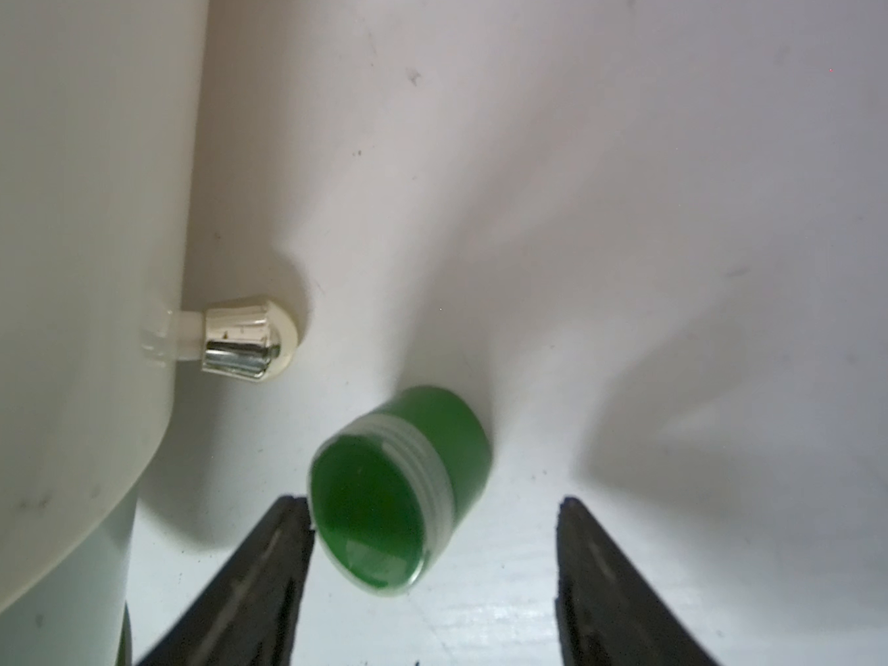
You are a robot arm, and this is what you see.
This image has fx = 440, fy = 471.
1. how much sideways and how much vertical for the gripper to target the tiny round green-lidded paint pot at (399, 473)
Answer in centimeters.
Left 0.5 centimetres and up 1.3 centimetres.
